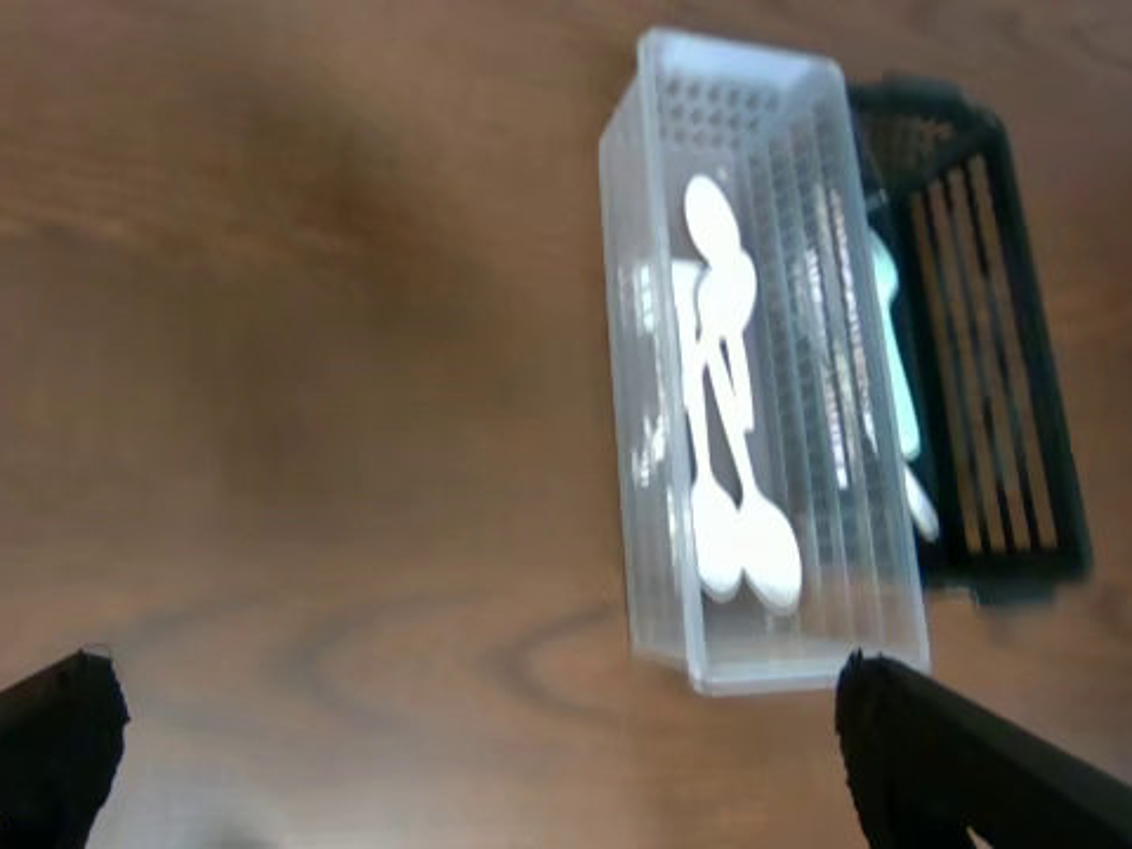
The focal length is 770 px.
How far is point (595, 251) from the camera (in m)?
0.477
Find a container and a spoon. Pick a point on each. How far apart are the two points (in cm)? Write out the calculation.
Container: pixel (732, 116), depth ≈ 47.4 cm
Spoon: pixel (711, 498), depth ≈ 44.8 cm
Difference in the image plane ≈ 23.6 cm
Depth difference = 47.4 − 44.8 = 2.6 cm
Distance = √(difference in the image plane² + depth difference²) = √(23.6² + 2.6²) = 23.7 cm
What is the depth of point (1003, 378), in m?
0.456
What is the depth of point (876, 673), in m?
0.088
